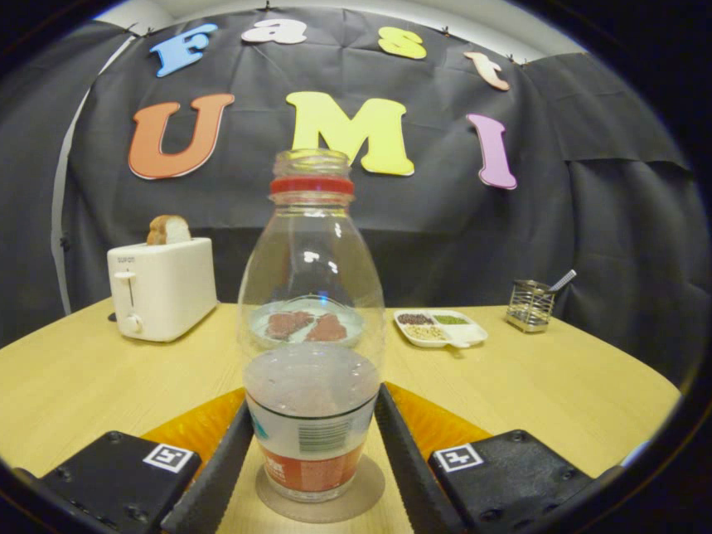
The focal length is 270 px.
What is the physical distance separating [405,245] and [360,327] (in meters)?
0.617

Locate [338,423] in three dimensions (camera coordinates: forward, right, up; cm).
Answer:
(9.3, -0.5, -7.4)

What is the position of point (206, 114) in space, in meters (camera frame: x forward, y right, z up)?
(0.528, -0.383, 0.498)

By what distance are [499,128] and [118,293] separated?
44.44 inches

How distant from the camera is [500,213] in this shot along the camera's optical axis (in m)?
0.735

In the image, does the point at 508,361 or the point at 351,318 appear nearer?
the point at 351,318

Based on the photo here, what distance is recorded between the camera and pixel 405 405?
0.368 ft

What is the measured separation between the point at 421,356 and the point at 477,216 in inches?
21.55

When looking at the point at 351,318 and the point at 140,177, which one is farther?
the point at 140,177

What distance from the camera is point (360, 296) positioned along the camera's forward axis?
0.099 meters

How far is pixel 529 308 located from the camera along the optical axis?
497mm

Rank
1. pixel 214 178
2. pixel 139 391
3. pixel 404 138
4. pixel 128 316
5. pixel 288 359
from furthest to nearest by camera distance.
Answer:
pixel 404 138 > pixel 214 178 > pixel 128 316 > pixel 139 391 > pixel 288 359

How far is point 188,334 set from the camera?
0.365 m

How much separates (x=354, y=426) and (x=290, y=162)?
0.436 feet

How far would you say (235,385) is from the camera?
0.254 meters

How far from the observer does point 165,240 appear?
1.174 ft

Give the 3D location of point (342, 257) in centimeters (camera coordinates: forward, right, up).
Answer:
(9.8, -0.5, 0.4)

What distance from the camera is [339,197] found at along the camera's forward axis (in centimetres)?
10.2

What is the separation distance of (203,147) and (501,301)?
1030mm

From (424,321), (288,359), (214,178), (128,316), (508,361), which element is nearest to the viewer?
(288,359)

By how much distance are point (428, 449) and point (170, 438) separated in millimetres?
101

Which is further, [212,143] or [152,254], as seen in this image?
[212,143]

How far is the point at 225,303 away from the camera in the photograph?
55.5cm
